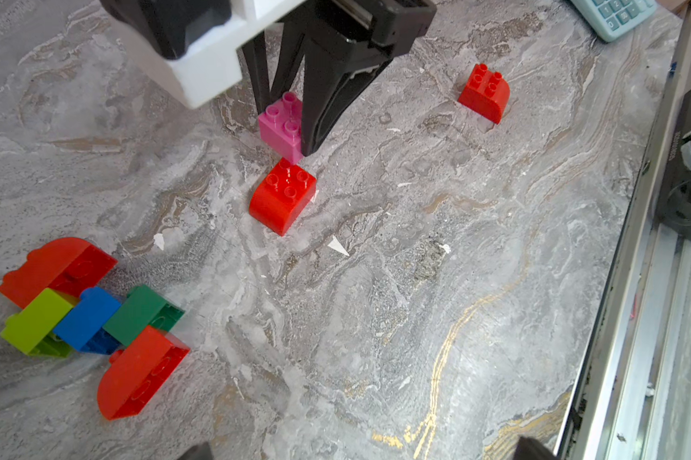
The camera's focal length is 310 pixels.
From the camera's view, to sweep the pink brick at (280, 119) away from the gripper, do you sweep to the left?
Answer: Yes.
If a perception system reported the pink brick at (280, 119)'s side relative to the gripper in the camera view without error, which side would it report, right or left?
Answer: Left.
